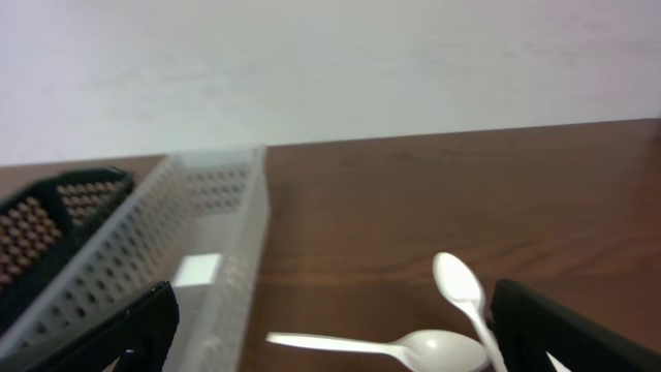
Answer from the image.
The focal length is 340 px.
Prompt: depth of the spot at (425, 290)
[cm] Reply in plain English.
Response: In camera coordinates, the spot at (425, 290) has a depth of 30.8 cm.

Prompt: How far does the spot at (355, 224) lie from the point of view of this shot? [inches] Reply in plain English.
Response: Measured from the camera, the spot at (355, 224) is 15.8 in away.

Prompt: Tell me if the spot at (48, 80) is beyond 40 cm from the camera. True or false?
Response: true

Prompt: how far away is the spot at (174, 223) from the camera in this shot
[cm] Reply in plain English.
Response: From the viewpoint of this photo, the spot at (174, 223) is 40.7 cm away.

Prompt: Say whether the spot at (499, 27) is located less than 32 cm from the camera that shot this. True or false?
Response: false

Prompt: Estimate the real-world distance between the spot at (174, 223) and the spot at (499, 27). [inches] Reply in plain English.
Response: From the spot at (174, 223) to the spot at (499, 27) it is 21.4 in.

